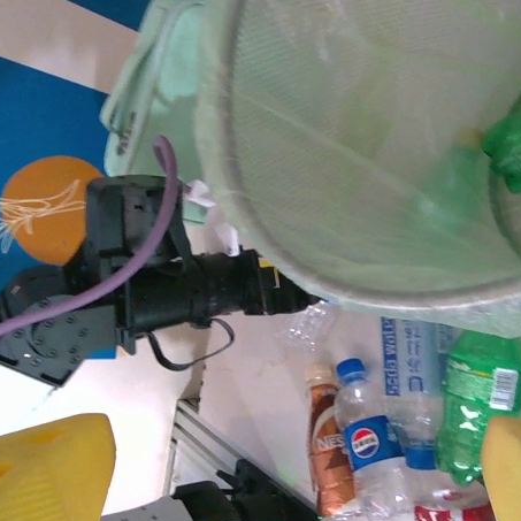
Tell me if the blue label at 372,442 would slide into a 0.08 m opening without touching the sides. yes
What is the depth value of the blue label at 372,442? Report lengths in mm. It's 424 mm away.
